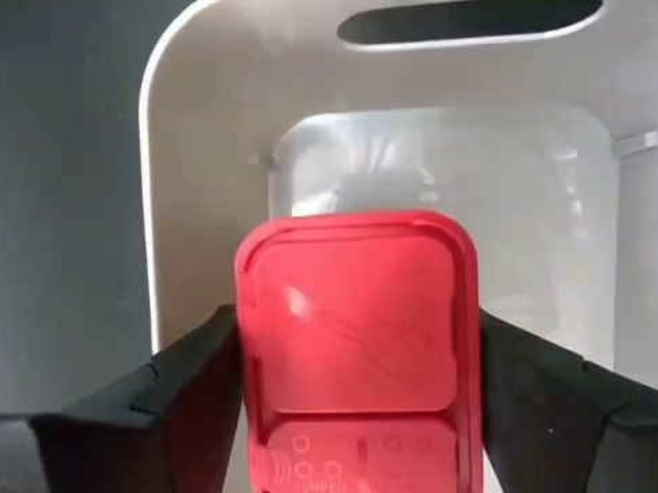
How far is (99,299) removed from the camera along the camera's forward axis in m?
0.20

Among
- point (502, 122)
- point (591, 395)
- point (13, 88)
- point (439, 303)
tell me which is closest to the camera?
point (591, 395)

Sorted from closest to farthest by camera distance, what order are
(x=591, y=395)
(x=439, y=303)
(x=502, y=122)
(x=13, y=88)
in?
(x=591, y=395) < (x=439, y=303) < (x=502, y=122) < (x=13, y=88)

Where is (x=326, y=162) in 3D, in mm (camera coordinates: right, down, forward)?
(-1, -33, 176)

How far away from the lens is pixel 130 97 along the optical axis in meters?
0.20

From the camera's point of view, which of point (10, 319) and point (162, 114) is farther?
point (10, 319)

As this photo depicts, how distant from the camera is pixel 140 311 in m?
0.20

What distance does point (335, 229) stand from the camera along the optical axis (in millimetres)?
88

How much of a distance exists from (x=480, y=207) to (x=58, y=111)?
196mm

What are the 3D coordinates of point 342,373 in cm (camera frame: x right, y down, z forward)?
(0.2, 2.5, 8.9)

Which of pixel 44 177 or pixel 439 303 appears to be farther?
pixel 44 177

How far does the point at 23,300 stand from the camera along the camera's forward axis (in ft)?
0.68

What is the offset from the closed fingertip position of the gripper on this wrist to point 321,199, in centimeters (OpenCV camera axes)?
(-0.8, -3.9, 6.8)

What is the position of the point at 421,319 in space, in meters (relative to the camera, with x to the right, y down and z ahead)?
(0.018, 0.014, 0.088)

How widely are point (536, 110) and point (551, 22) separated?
0.04 meters

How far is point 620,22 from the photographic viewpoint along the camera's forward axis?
11.1 centimetres

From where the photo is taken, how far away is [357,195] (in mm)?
176

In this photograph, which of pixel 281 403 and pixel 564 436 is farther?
pixel 281 403

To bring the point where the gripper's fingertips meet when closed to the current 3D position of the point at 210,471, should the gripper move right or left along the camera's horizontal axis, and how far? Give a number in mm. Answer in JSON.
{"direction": "left", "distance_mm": 25}

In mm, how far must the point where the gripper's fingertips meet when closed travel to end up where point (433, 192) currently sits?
82

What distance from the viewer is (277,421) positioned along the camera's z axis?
0.09 meters

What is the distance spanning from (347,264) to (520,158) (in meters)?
0.11

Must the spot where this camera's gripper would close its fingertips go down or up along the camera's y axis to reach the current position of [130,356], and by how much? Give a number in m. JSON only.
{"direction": "down", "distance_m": 0.032}

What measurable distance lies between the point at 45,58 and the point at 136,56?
0.05 metres

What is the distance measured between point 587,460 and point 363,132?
136mm

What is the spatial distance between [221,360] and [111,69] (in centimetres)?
17.8

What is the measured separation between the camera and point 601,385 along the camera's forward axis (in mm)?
67
